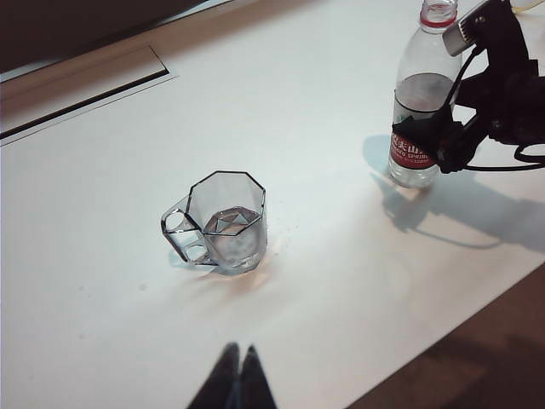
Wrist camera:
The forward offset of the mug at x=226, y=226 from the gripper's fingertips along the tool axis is 33.5 centimeters.
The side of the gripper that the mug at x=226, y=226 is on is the left.
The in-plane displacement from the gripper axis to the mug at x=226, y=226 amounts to 6.0 centimeters left and 17.1 centimeters down.
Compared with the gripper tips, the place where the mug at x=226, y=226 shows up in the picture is higher.
